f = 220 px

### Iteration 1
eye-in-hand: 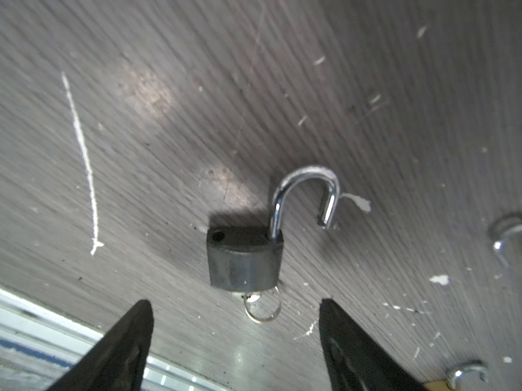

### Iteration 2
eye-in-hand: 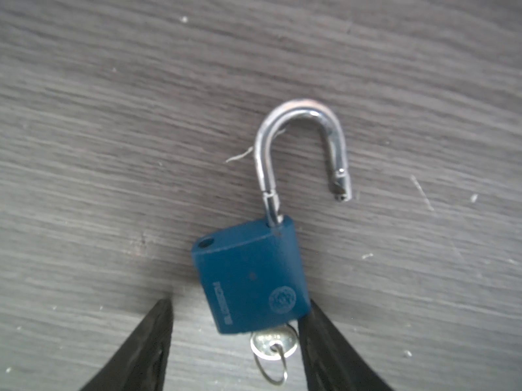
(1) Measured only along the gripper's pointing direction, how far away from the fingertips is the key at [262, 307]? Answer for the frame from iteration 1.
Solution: about 1.0 inches

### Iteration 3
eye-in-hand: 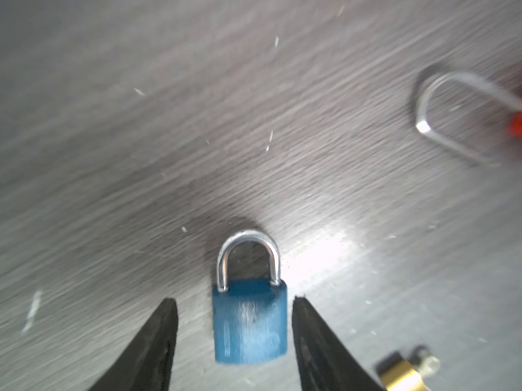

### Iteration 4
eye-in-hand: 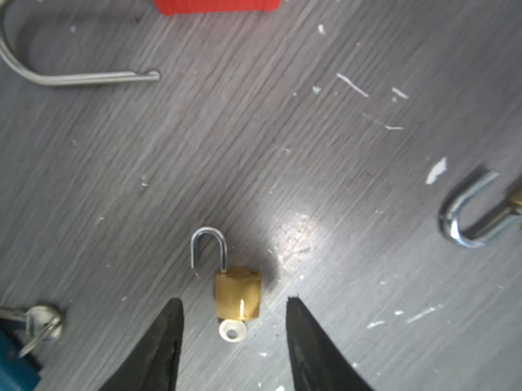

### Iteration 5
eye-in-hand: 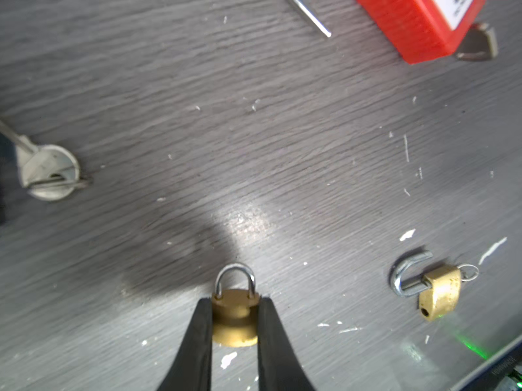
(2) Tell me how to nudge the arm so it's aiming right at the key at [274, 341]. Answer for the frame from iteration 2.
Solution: right by 0.7 inches / down by 0.3 inches
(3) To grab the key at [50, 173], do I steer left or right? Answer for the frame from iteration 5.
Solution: left
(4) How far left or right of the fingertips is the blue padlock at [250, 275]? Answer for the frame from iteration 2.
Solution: right by 0.3 inches
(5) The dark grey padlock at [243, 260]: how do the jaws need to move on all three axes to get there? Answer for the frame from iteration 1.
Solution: right by 0.2 inches / up by 0.9 inches / forward by 0.2 inches
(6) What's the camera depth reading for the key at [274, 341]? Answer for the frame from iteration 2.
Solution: about 3.6 inches
